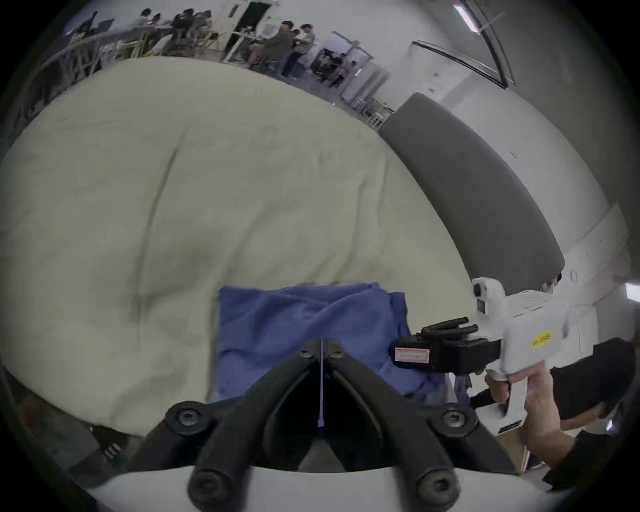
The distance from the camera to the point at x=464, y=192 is 76.8 cm.
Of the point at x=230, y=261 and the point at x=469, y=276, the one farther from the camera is the point at x=469, y=276.
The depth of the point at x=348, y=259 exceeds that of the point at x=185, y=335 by 17.4 cm.
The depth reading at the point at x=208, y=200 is 22.5 cm.
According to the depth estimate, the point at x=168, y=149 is 21.9 cm from the camera.
